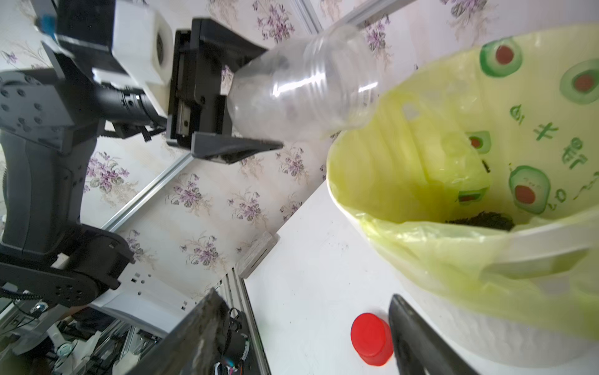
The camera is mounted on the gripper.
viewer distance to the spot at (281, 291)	59 cm
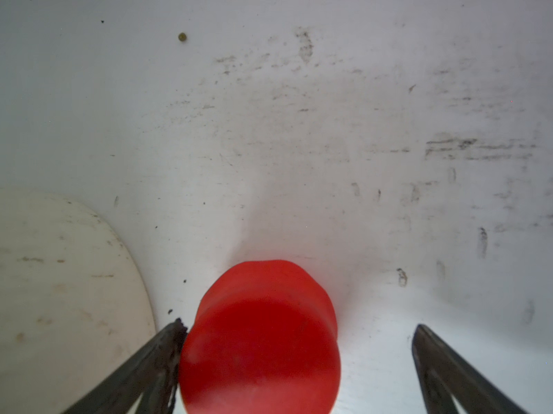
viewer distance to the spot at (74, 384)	11 cm
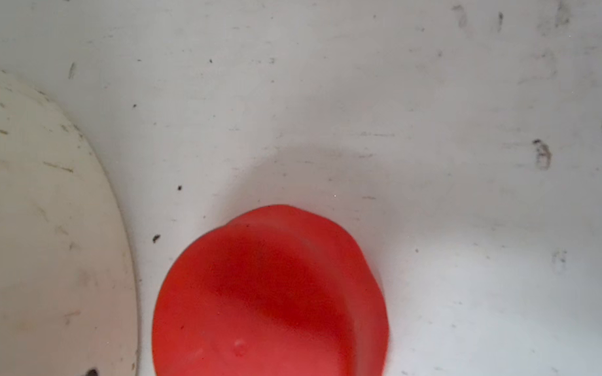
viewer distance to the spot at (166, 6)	17 cm
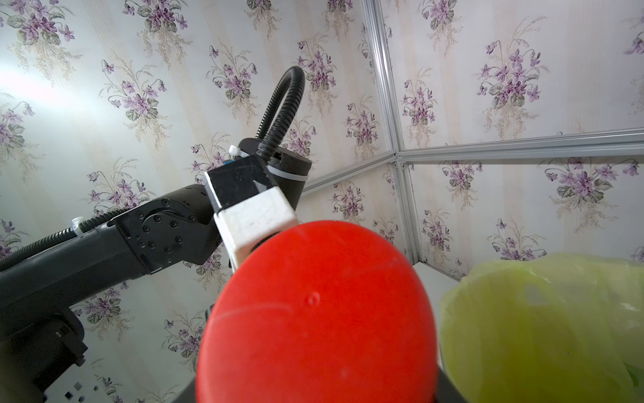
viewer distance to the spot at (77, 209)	49 cm
